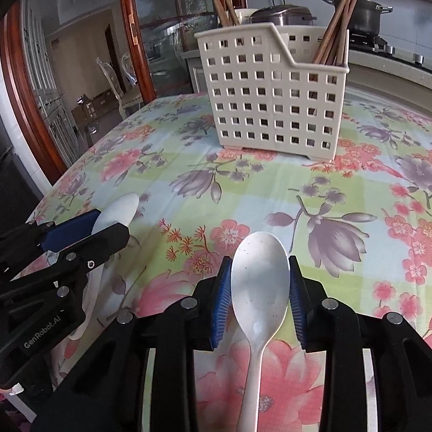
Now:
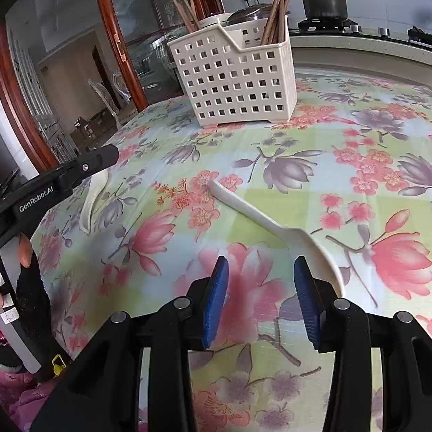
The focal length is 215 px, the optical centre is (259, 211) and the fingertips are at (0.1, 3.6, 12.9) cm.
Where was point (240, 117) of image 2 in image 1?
[273, 146]
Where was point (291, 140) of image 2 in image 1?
[337, 193]
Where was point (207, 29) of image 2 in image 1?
[254, 27]
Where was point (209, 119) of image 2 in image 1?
[233, 140]
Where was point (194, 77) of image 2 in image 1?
[223, 84]
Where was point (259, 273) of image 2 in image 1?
[305, 378]
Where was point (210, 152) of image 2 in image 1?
[235, 190]
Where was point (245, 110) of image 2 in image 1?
[281, 138]
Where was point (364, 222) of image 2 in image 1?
[413, 318]
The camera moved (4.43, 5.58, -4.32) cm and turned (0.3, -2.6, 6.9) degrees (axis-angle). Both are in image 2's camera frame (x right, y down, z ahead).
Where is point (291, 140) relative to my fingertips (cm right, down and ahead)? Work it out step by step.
Match in image 1: (337, 193)
Lens distortion: small
With the camera's turn undone = (337, 193) rotated by (-0.3, 2.6, -6.9) degrees = (345, 184)
Shift in x = 345 - 291 = 54 px
Pixels from centre = 345 - 259 = 86 px
Depth = (focal length × move right - pixels from centre × move ahead) / shift = (215 × 4.43 - 86 × (-4.32)) / 54 = (952.45 - (-371.52)) / 54 = 1323.97 / 54 = 24.5 cm
Right of the camera ≈ 3.8 cm
Down from the camera ≈ -8.4 cm
Offset = (right, down, depth) - fingertips = (3.8, -8.4, 24.5) - (0.1, 3.6, 12.9) = (3.7, -12.0, 11.6) cm
Between the fingers? no
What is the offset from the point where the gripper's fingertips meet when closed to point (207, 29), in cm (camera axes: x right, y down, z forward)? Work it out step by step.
Match in image 1: (254, 27)
Lens distortion: too large to triangulate
Depth by eye ≈ 18.2 cm
Right of the camera ≈ -6.3 cm
Down from the camera ≈ -21.7 cm
Offset = (right, down, depth) - fingertips = (-6.3, -21.7, 18.2) - (0.1, 3.6, 12.9) = (-6.4, -25.3, 5.3) cm
Between the fingers? no
